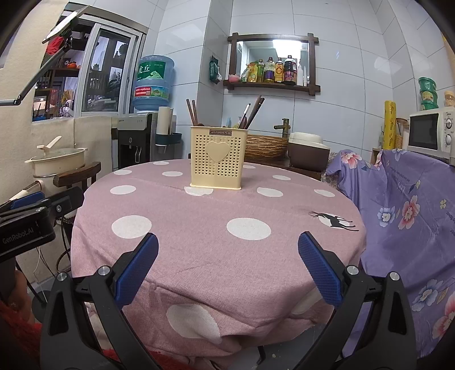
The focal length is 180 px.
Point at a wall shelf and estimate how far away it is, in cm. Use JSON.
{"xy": [273, 82], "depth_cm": 111.1}
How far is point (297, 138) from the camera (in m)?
0.806
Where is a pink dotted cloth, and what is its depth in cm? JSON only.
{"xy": [216, 227], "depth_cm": 26.6}
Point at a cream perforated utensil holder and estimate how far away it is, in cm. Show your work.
Position in the image: (217, 157)
Endpoints: (191, 155), (243, 159)
Apparent size = sqrt((243 - 191)^2 + (159 - 155)^2) = 52 px
Actual size ≈ 12.9 cm
Distance from the camera = focal length * actual size / apparent size = 180 * 12.9 / 52 = 44.7 cm
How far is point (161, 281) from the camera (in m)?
0.149
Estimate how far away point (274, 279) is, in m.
0.166
